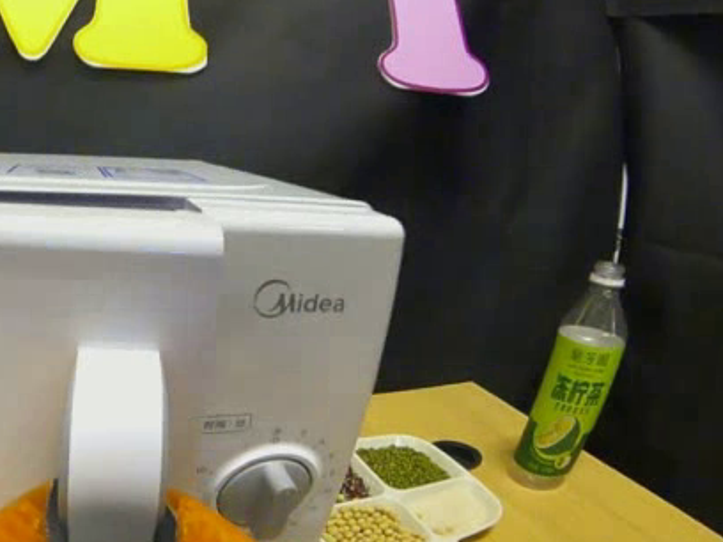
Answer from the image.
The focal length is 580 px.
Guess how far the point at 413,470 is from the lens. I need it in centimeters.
It's roughly 42.2cm from the lens.
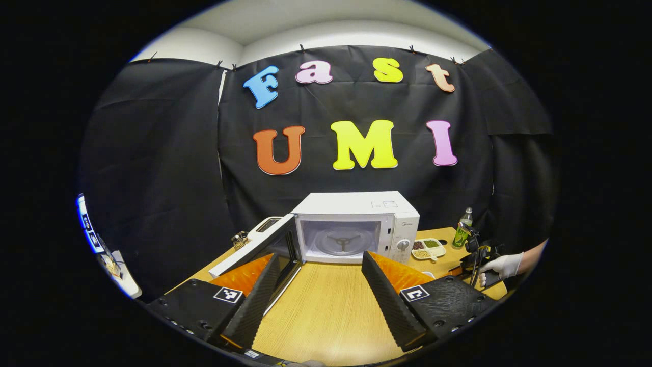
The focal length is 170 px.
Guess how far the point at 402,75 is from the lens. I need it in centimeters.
It's roughly 69.6cm from the lens.
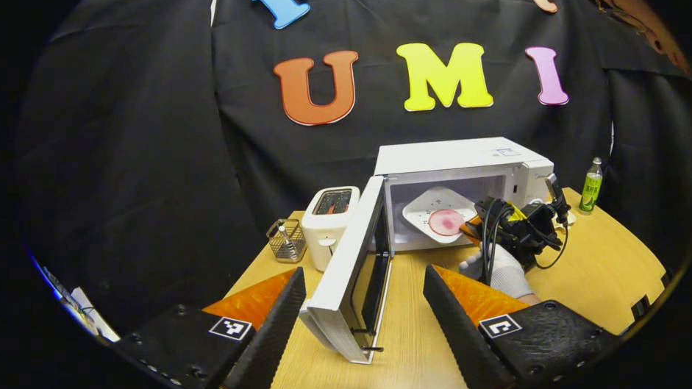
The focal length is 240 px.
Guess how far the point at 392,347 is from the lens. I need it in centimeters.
It's roughly 31.3cm from the lens.
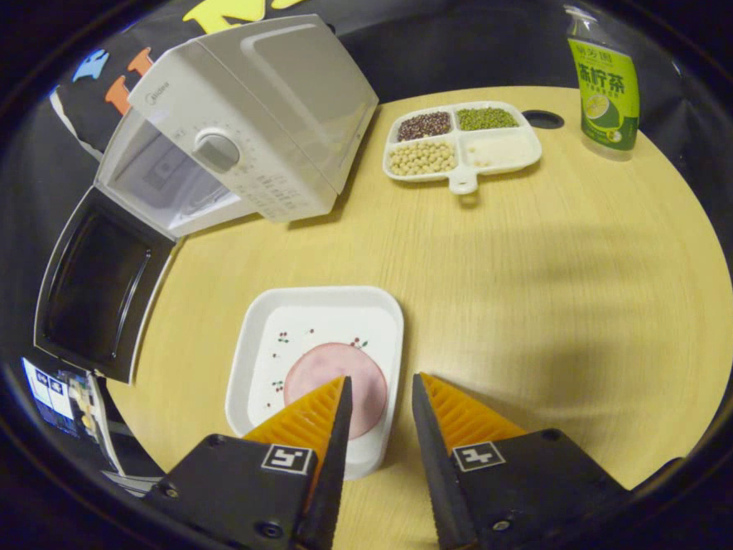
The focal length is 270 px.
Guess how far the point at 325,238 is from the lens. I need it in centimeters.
It's roughly 25.6cm from the lens.
